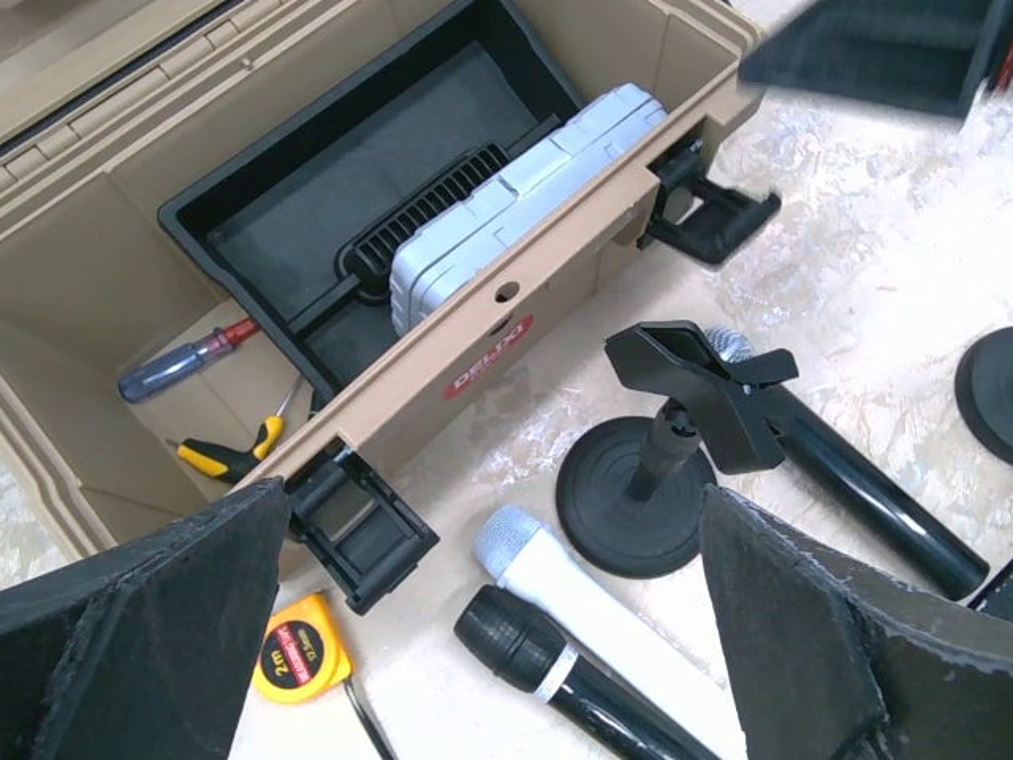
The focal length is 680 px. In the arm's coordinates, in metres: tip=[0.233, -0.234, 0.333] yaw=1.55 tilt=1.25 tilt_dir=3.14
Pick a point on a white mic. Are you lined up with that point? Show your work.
White mic: at (523, 554)
Going straight down, the gripper lands at: (537, 612)
Gap right in the picture ≈ -0.008 m
Gap up in the picture ≈ 0.033 m
Picture right, in the arm's axes = (cos(yaw), sin(yaw)) = (cos(1.55), sin(1.55)) = (0.021, 1.000)
Picture up, in the arm's axes = (-sin(yaw), cos(yaw)) = (-1.000, 0.021)
Move = gap right · picture right + gap up · picture up = -0.008 · (0.021, 1.000) + 0.033 · (-1.000, 0.021) = (-0.033, -0.007) m
Target = tip + move = (0.233, -0.234) + (-0.033, -0.007) = (0.200, -0.241) m
Distance to move = √((-0.033)² + (-0.007)²) = 0.034 m
Lined up (within 0.02 m)? 0.034 ≥ 0.02, so no
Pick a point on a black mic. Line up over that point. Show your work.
Black mic: at (508, 634)
Going straight down, the gripper lands at: (537, 612)
Gap right in the picture ≈ -0.016 m
Gap up in the picture ≈ -0.012 m
Picture right, in the arm's axes = (cos(yaw), sin(yaw)) = (cos(1.55), sin(1.55)) = (0.021, 1.000)
Picture up, in the arm's axes = (-sin(yaw), cos(yaw)) = (-1.000, 0.021)
Move = gap right · picture right + gap up · picture up = -0.016 · (0.021, 1.000) + (-0.012) · (-1.000, 0.021) = (0.012, -0.016) m
Target = tip + move = (0.233, -0.234) + (0.012, -0.016) = (0.245, -0.250) m
Distance to move = √(0.012² + (-0.016)²) = 0.02000 m
Lined up before the move (within 0.02 m)? 0.02000 ≥ 0.02, so no
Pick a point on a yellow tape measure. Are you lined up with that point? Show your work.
Yellow tape measure: at (304, 665)
Going straight down, the gripper lands at: (537, 612)
Gap right in the picture ≈ -0.142 m
Gap up in the picture ≈ -0.030 m
Picture right, in the arm's axes = (cos(yaw), sin(yaw)) = (cos(1.55), sin(1.55)) = (0.021, 1.000)
Picture up, in the arm's axes = (-sin(yaw), cos(yaw)) = (-1.000, 0.021)
Move = gap right · picture right + gap up · picture up = -0.142 · (0.021, 1.000) + (-0.030) · (-1.000, 0.021) = (0.027, -0.143) m
Target = tip + move = (0.233, -0.234) + (0.027, -0.143) = (0.260, -0.377) m
Distance to move = √(0.027² + (-0.143)²) = 0.146 m
Lined up (within 0.02 m)? 0.146 ≥ 0.02, so no
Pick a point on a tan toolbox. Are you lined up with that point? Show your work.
Tan toolbox: at (53, 110)
Going straight down, the gripper lands at: (537, 612)
Gap right in the picture ≈ -0.253 m
Gap up in the picture ≈ 0.242 m
Picture right, in the arm's axes = (cos(yaw), sin(yaw)) = (cos(1.55), sin(1.55)) = (0.021, 1.000)
Picture up, in the arm's axes = (-sin(yaw), cos(yaw)) = (-1.000, 0.021)
Move = gap right · picture right + gap up · picture up = -0.253 · (0.021, 1.000) + 0.242 · (-1.000, 0.021) = (-0.247, -0.248) m
Target = tip + move = (0.233, -0.234) + (-0.247, -0.248) = (-0.014, -0.482) m
Distance to move = √((-0.247)² + (-0.248)²) = 0.350 m
Lined up (within 0.02 m)? 0.350 ≥ 0.02, so no
